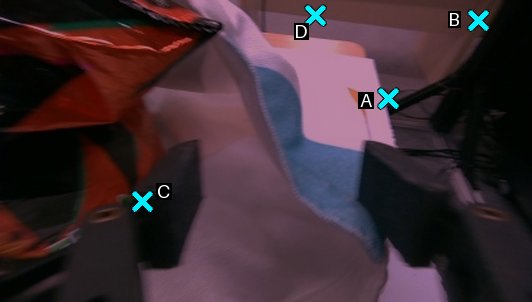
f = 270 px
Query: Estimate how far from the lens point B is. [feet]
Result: 4.3 feet
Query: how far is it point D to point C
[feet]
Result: 5.1 feet
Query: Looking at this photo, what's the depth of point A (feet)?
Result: 5.1 feet
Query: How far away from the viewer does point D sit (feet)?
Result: 4.6 feet
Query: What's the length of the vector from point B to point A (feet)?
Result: 1.7 feet
